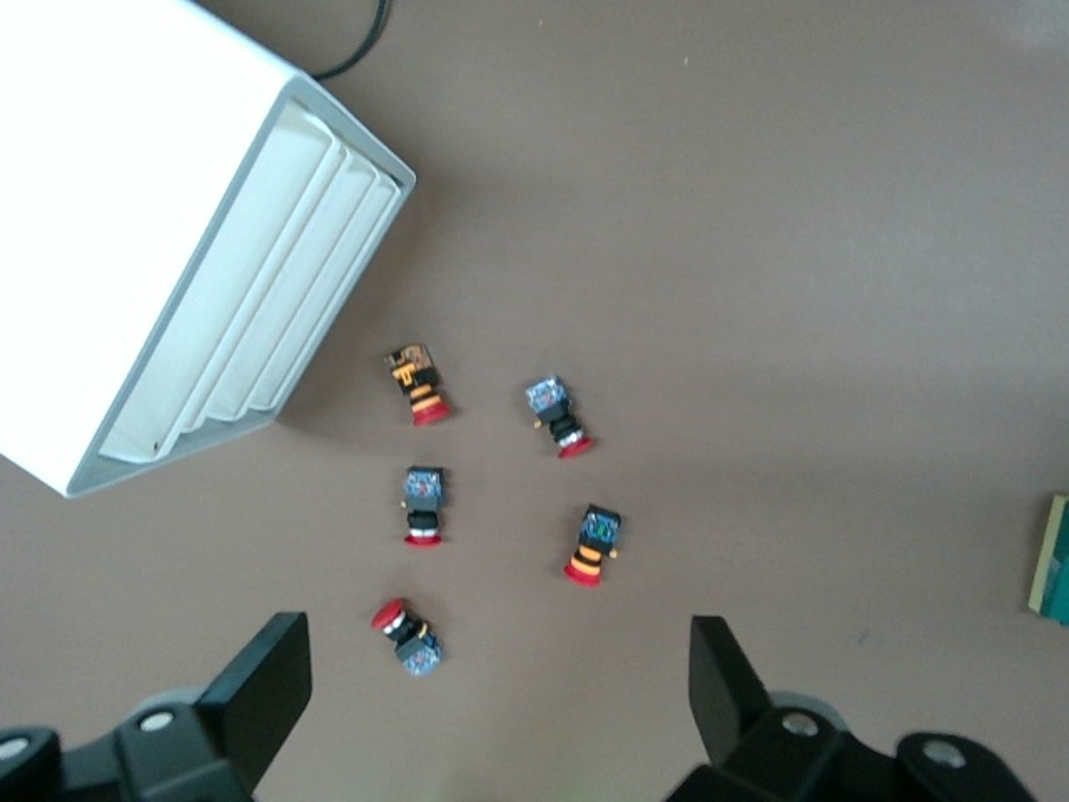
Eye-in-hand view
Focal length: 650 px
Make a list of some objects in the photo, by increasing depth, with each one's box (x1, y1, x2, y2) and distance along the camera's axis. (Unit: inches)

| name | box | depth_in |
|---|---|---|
| white plastic box | [0, 0, 416, 496] | 13.9 |
| small toy figure | [386, 344, 451, 426] | 24.2 |
| small toy figure | [526, 376, 593, 458] | 24.4 |
| small toy figure | [565, 505, 621, 586] | 25.0 |
| small toy figure | [403, 466, 444, 548] | 25.1 |
| small toy figure | [372, 598, 443, 677] | 26.2 |

